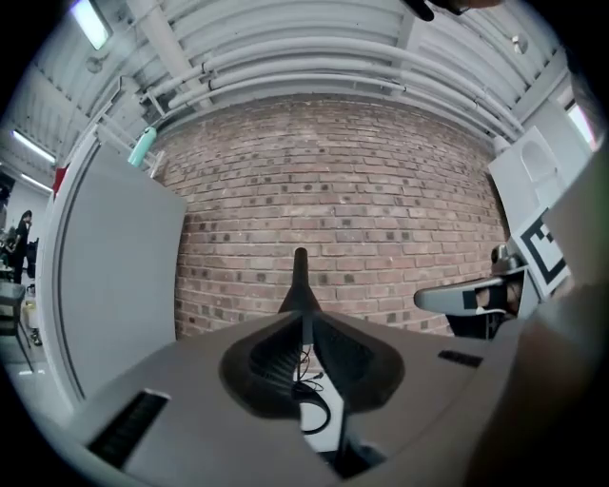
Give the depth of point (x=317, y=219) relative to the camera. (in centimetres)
I'd estimate 61.3 centimetres.
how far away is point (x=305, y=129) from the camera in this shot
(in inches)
Looks like 28.7 inches.
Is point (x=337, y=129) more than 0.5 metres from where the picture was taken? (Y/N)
Y
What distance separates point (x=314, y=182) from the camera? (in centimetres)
Somewhere near 65.0 centimetres.
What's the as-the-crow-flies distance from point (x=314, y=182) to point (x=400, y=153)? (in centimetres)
Close to 56.3 centimetres.
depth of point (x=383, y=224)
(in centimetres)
Approximately 59.4 centimetres.
